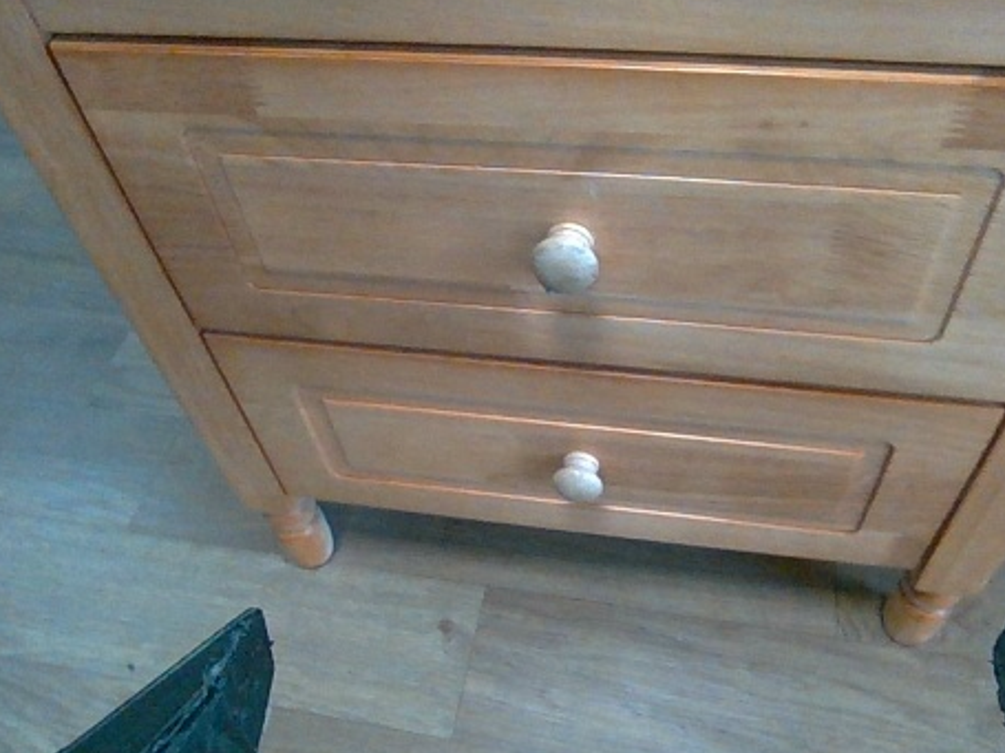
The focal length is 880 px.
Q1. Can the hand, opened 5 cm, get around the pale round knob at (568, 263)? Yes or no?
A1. yes

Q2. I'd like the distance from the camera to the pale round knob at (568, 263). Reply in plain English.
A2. About 31.7 cm from the camera.

